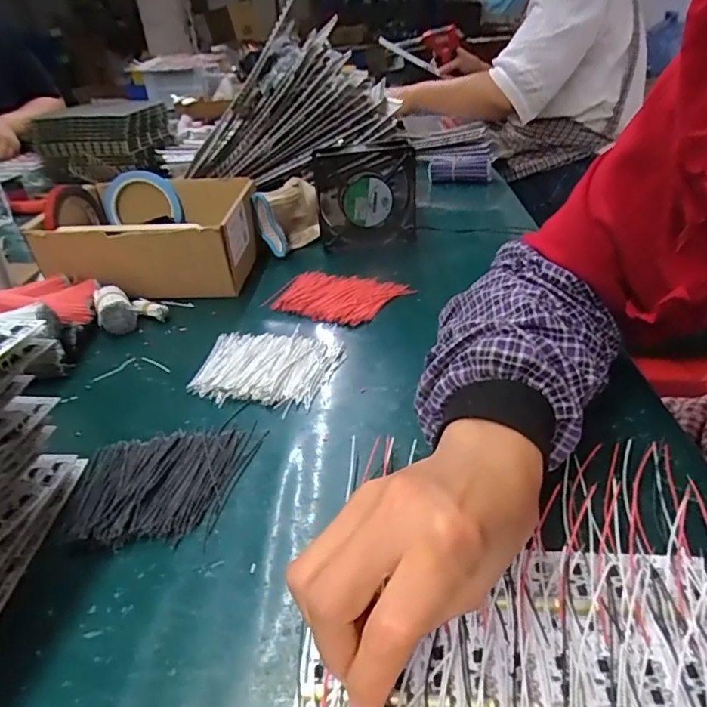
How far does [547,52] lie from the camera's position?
928mm

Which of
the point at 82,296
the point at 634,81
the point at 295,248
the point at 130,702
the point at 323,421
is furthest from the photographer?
the point at 634,81

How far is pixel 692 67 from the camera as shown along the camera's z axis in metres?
0.23

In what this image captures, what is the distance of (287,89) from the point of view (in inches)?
26.32

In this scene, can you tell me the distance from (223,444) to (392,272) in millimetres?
307

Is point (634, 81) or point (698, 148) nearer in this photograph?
point (698, 148)

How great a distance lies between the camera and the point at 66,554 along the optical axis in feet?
0.95

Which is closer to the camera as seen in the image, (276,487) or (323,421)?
(276,487)

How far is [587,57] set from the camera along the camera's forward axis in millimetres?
979

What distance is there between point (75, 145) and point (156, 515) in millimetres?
1060

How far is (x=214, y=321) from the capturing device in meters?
0.52

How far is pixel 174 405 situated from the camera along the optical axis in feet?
1.35

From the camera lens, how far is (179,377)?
44.1 cm

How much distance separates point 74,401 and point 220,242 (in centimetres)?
20.6

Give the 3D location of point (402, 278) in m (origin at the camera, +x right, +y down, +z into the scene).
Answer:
(0.055, -0.084, 0.567)

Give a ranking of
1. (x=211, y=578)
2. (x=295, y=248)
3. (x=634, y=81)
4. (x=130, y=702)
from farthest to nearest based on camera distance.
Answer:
1. (x=634, y=81)
2. (x=295, y=248)
3. (x=211, y=578)
4. (x=130, y=702)

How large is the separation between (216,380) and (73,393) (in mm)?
125

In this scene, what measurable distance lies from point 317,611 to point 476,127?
3.379ft

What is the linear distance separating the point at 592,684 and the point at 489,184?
0.76 m

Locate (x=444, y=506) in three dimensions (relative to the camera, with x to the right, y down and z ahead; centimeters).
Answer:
(3.5, 5.9, 19.4)

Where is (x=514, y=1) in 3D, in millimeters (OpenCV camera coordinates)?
(328, -717, 1031)

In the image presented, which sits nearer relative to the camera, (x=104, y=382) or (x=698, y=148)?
(x=698, y=148)

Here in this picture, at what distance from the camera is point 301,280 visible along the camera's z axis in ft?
1.85
